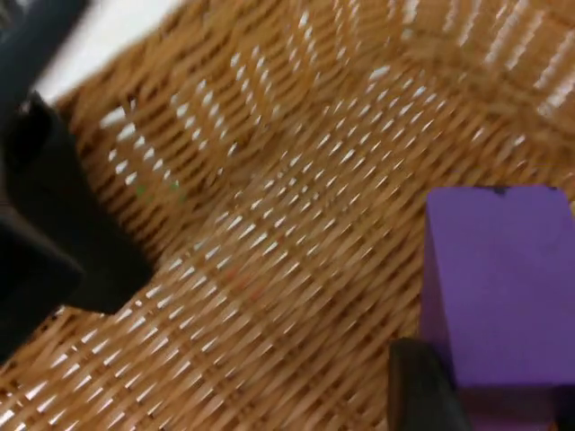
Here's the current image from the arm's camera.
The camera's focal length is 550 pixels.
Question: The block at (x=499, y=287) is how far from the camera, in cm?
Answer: About 11.4 cm.

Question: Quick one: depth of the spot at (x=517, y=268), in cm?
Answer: About 11.5 cm.

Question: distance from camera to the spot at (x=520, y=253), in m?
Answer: About 0.116 m.

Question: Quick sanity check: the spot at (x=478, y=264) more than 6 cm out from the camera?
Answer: Yes.

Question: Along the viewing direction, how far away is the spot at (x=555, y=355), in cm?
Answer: About 10.6 cm.

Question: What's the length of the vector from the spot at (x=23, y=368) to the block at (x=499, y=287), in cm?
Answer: About 17.0 cm.

